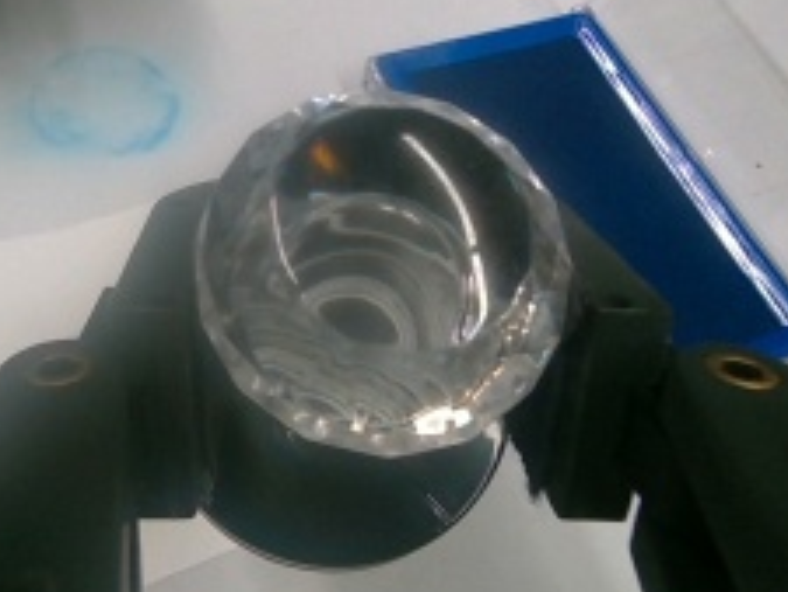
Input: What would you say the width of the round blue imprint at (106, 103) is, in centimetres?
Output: 4.6 cm
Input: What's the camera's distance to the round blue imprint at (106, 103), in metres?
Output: Maybe 0.250 m.
